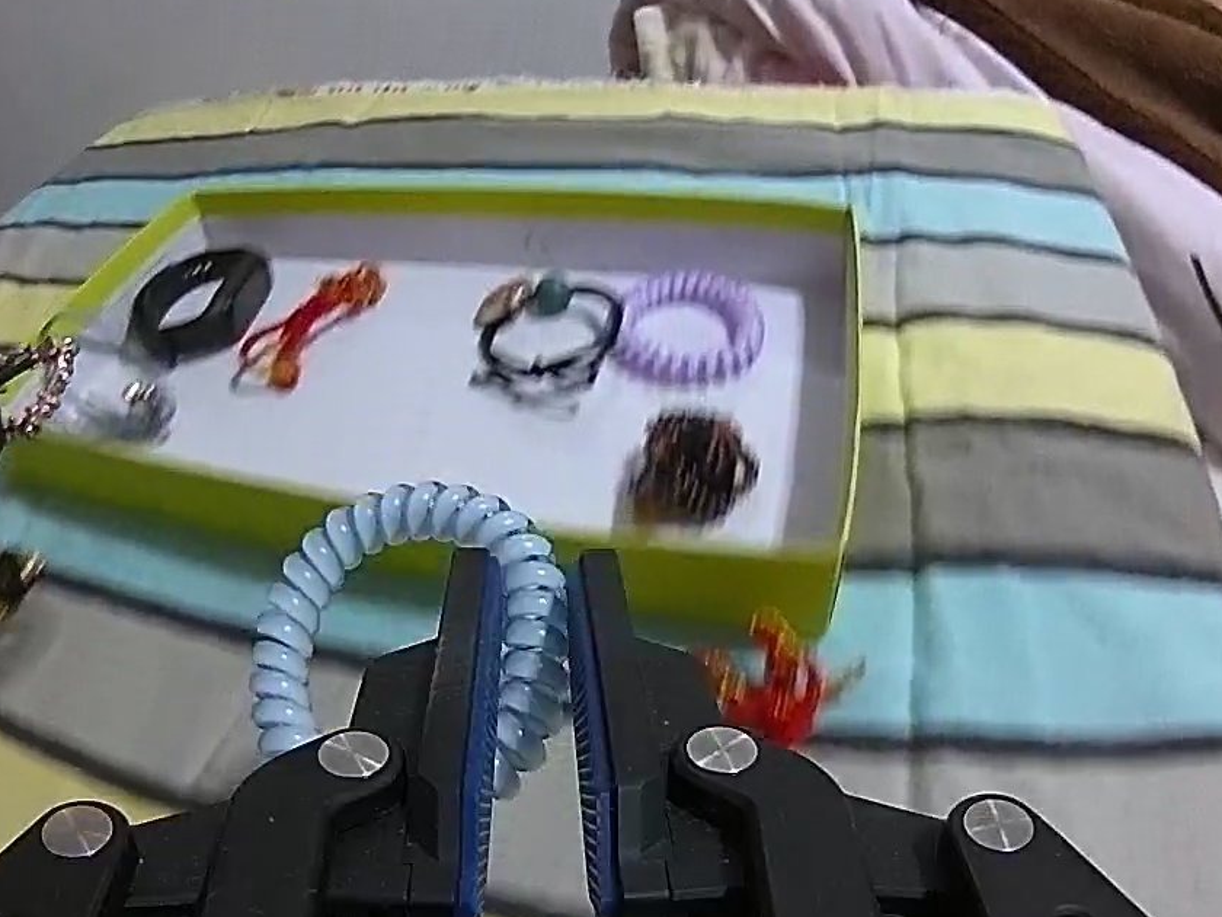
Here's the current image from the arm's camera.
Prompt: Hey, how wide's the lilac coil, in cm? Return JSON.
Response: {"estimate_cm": 4.8}

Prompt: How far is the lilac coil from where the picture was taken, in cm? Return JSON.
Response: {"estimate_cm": 29.9}

